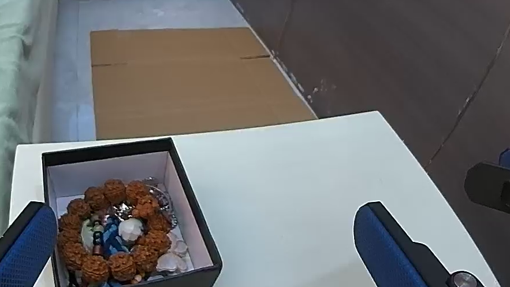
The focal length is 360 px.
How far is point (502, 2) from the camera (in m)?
0.48
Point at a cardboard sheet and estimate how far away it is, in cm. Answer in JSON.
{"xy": [157, 83], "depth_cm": 115.0}
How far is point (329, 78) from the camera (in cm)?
105.2
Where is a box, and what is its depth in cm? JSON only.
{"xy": [70, 172], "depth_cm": 26.5}
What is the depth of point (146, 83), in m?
1.14
